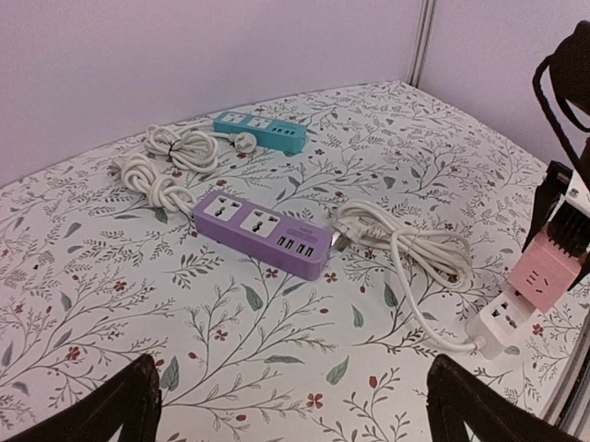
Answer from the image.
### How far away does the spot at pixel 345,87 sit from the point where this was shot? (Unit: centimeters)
The distance between the lens and the spot at pixel 345,87 is 75.5 centimetres.

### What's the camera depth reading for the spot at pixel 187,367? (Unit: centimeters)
The camera depth at the spot at pixel 187,367 is 24.5 centimetres.

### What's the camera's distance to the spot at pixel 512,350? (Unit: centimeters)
The image puts the spot at pixel 512,350 at a depth of 25.9 centimetres.

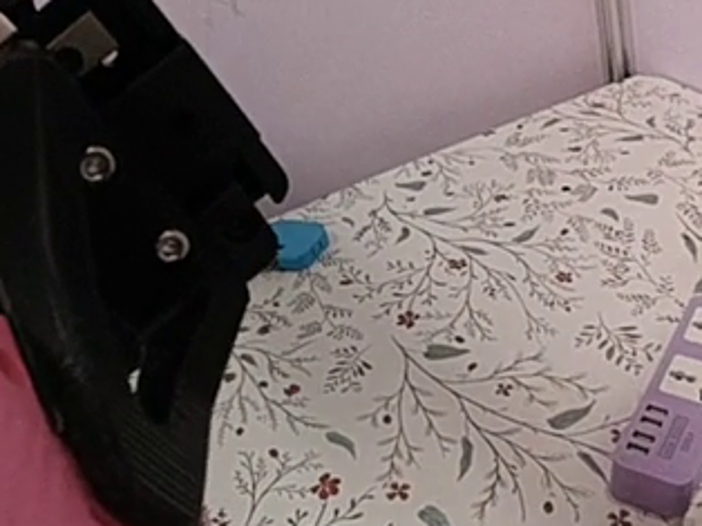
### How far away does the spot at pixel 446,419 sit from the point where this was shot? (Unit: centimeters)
The distance between the lens and the spot at pixel 446,419 is 48.2 centimetres.

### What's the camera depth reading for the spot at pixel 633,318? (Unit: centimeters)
The camera depth at the spot at pixel 633,318 is 52.1 centimetres.

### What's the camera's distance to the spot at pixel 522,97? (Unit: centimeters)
The image puts the spot at pixel 522,97 at a depth of 88.0 centimetres.

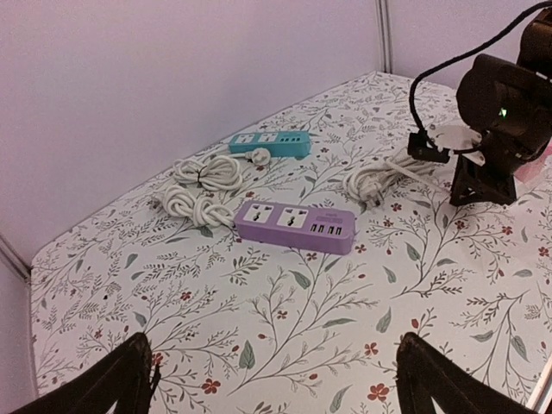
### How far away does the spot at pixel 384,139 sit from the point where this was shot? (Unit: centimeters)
The distance between the lens and the spot at pixel 384,139 is 54.1 centimetres.

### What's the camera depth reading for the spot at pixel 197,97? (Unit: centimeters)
The camera depth at the spot at pixel 197,97 is 59.0 centimetres.

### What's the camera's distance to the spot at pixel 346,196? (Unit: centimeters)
The image puts the spot at pixel 346,196 at a depth of 43.6 centimetres.

